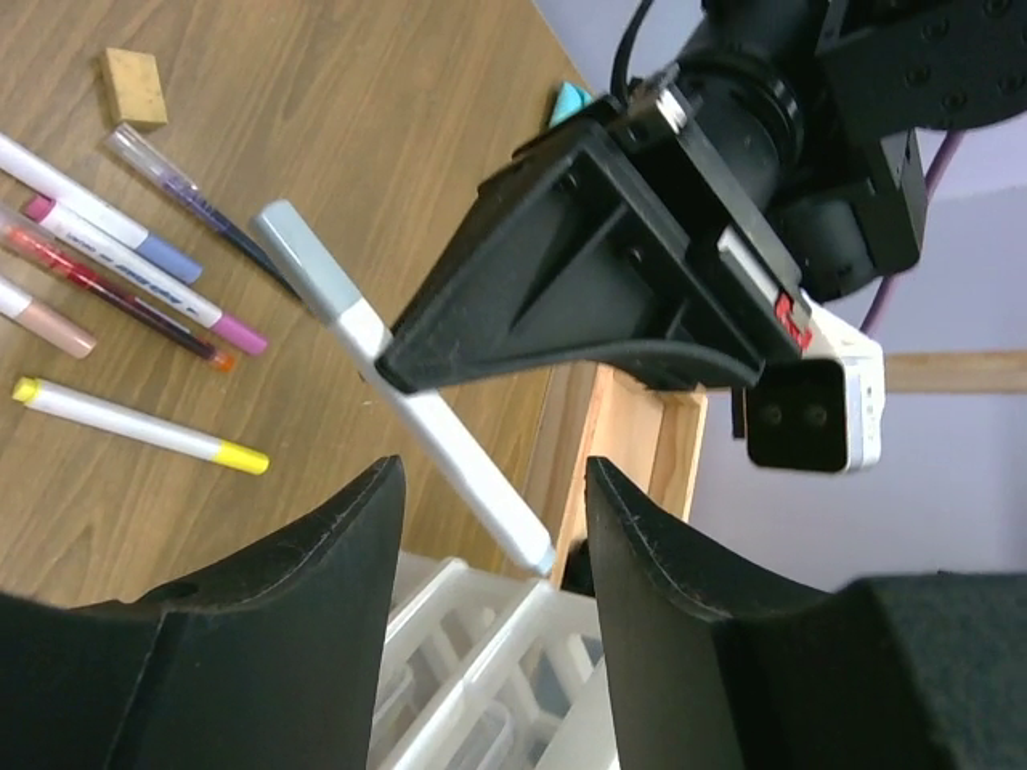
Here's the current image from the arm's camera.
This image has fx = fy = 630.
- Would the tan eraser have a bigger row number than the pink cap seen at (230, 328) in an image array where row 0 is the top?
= no
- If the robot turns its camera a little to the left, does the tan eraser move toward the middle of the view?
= yes
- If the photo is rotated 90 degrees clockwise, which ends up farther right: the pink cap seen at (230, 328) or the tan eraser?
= the tan eraser
